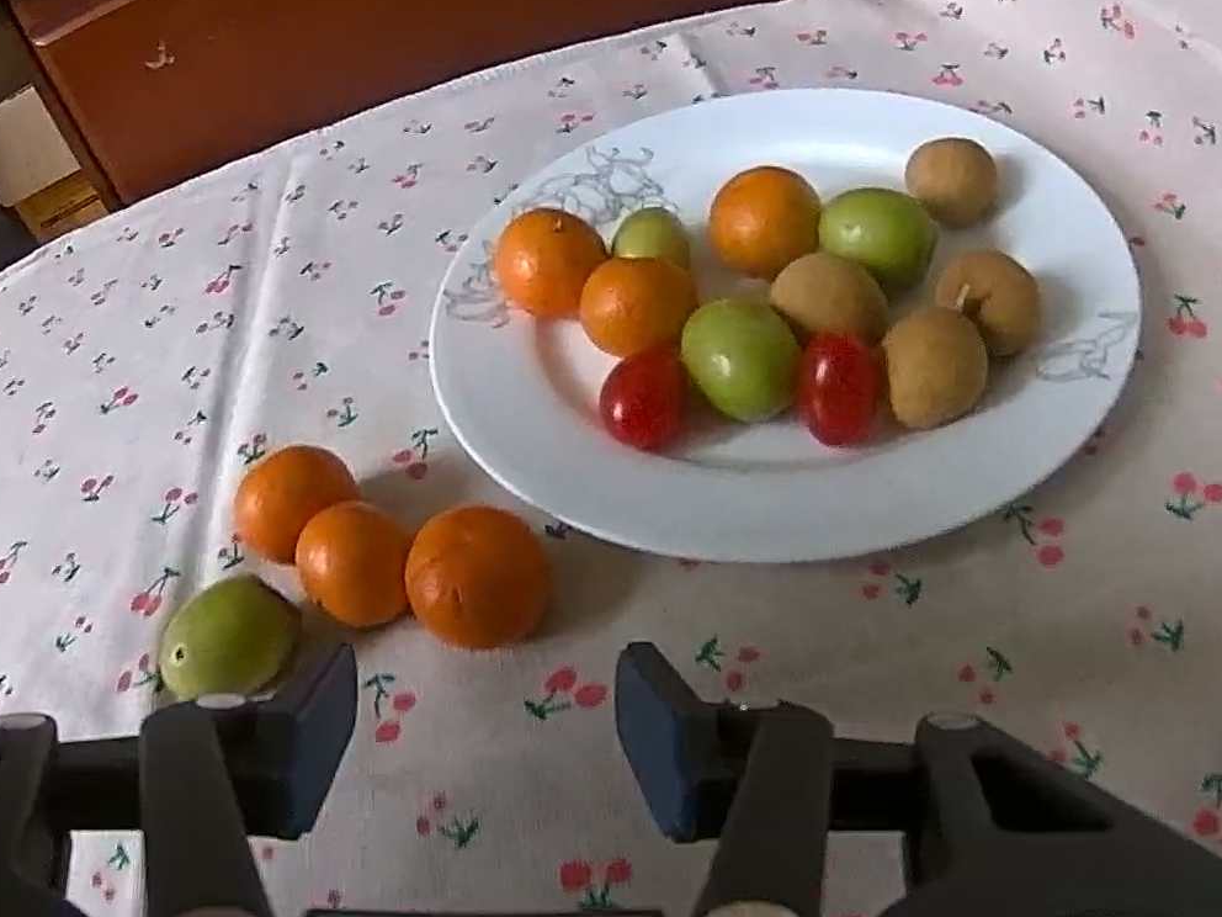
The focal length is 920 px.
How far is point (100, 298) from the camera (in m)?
0.40
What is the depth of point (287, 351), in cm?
31.8
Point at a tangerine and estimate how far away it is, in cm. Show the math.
Pixel: (545, 253)
Opposite edges: (520, 309), (569, 214)
Size in pixels = √((569 − 520)² + (309 − 214)²) = 107 px
True size ≈ 3.1 cm
Depth = focal length × true size ÷ size in pixels = 920 × 3.1 ÷ 107 = 26.7 cm
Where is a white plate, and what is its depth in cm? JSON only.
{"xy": [750, 492], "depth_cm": 20.4}
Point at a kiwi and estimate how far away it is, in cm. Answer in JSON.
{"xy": [935, 354], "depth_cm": 19.2}
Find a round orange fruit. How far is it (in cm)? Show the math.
Pixel: (477, 565)
Opposite edges: (404, 577), (551, 577)
Size in pixels = 551 − 404 = 147 px
True size ≈ 3.3 cm
Depth = focal length × true size ÷ size in pixels = 920 × 3.3 ÷ 147 = 20.7 cm
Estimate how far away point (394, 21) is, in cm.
39.9
